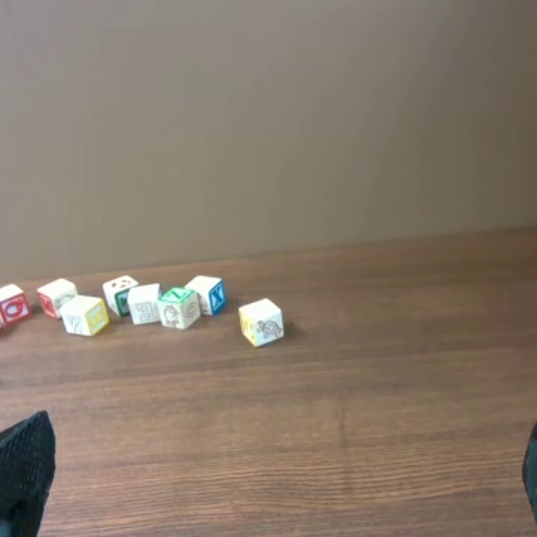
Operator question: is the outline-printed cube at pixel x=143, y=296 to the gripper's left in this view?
Yep.
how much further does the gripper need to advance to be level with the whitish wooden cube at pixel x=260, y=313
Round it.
About 0.32 metres.
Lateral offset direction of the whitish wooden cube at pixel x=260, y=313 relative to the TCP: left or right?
Left.
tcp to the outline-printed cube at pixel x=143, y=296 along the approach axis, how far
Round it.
About 0.37 metres.
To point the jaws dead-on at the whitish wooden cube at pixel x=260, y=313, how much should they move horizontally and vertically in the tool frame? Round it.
Left: 0.03 metres / down: 0.15 metres.
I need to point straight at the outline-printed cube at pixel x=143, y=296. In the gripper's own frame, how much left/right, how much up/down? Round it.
Left: 0.15 metres / down: 0.16 metres.
